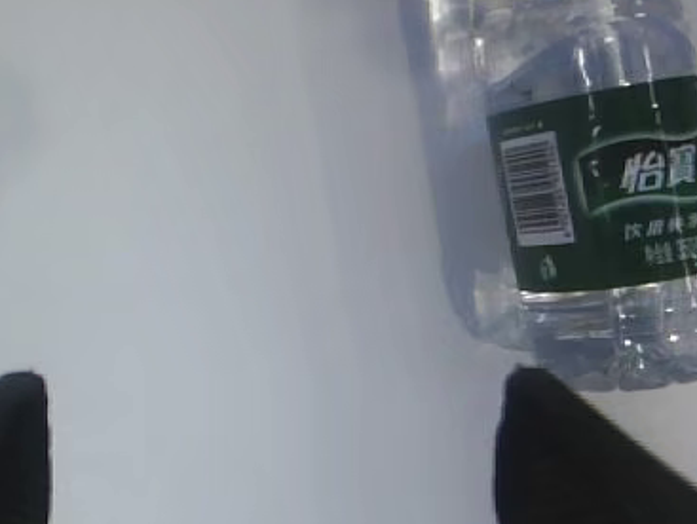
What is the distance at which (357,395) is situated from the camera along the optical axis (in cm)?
31.6

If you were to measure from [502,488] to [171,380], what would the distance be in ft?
0.671

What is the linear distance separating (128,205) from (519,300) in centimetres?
13.3

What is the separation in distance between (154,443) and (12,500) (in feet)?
0.697

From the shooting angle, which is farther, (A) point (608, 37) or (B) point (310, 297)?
(B) point (310, 297)

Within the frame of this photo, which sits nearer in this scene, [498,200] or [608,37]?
[608,37]

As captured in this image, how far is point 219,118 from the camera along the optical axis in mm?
305

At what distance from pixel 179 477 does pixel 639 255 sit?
16.1 cm

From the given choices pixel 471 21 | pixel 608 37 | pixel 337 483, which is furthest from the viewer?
pixel 337 483

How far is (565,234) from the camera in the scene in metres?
0.267

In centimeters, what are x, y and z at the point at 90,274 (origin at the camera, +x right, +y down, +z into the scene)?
(-8.6, 0.4, 30.5)

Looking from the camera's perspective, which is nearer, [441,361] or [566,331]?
[566,331]

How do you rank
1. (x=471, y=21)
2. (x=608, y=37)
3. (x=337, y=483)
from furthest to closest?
(x=337, y=483) > (x=471, y=21) > (x=608, y=37)

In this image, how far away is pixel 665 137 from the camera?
0.260m

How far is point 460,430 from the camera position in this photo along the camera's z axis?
0.320m

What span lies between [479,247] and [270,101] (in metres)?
0.085

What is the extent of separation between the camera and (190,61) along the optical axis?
0.994ft

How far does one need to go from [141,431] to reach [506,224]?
0.136 meters

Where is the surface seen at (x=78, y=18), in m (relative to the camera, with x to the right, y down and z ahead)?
(-0.089, -0.081, 0.298)

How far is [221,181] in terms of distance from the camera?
30.7 cm

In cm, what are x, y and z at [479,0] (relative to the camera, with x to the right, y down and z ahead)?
(4.0, -8.1, 28.9)

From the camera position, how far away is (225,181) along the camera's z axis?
307 mm

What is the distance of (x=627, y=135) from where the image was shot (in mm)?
259
